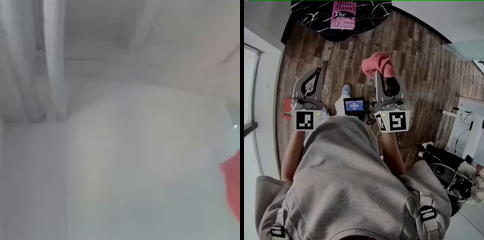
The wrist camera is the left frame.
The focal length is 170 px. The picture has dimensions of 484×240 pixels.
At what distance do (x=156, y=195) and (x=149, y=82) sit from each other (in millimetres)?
1237

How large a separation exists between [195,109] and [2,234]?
2149mm

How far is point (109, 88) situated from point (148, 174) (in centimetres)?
97.1

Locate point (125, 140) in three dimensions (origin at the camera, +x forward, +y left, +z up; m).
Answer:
(1.533, -0.043, -0.175)

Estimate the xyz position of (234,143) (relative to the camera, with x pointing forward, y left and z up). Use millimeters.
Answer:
(1682, -1272, -211)

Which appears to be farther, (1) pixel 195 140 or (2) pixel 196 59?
(2) pixel 196 59

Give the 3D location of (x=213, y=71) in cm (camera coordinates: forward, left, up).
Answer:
(226.9, -125.7, 74.0)

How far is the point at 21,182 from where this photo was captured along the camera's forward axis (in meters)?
1.246

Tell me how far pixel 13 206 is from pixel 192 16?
2.563m

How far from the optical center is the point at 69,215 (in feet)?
3.776

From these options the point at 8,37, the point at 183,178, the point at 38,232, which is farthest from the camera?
the point at 183,178

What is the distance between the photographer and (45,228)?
1.080 metres

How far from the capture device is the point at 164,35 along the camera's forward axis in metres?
2.126

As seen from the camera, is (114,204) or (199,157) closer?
(114,204)

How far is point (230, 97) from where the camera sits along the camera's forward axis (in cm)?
208.6

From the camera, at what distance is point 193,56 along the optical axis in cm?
225.1

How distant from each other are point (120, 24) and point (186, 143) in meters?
1.630

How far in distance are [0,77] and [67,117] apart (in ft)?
2.193

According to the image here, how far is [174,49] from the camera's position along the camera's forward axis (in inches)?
88.22

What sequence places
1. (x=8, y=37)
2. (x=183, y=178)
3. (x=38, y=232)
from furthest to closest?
(x=183, y=178)
(x=38, y=232)
(x=8, y=37)

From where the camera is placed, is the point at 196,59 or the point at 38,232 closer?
the point at 38,232

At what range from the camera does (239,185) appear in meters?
0.159

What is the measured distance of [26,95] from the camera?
4.120 feet
